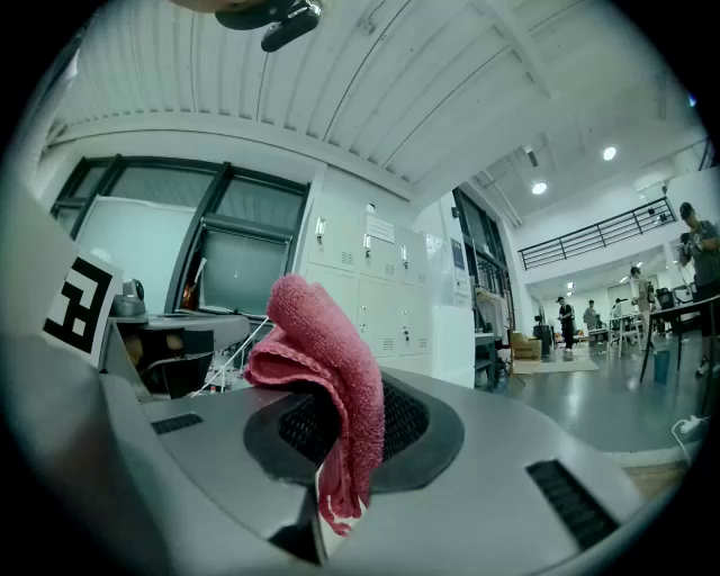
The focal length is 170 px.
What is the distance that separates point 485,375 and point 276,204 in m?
3.125

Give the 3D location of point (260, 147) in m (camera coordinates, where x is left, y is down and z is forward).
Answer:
(0.975, -1.363, 1.245)

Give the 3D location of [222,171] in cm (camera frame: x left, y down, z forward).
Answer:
(143.0, -119.8, 126.9)

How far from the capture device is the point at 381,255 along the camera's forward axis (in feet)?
3.458

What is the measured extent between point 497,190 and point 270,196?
487.5 cm

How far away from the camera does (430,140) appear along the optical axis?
1362mm

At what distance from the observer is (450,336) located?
1153mm

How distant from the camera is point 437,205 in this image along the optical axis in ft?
7.844

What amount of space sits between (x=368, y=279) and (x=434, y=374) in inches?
33.04

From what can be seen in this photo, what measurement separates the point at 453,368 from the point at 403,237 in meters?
1.053

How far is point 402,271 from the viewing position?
1110 mm

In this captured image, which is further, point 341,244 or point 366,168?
point 366,168

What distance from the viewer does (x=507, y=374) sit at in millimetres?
1821

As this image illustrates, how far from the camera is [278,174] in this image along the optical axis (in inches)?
62.96

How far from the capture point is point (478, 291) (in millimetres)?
2313

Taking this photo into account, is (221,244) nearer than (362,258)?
No

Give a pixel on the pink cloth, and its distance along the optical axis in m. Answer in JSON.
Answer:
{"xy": [324, 354], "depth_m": 0.066}

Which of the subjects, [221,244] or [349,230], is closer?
[349,230]
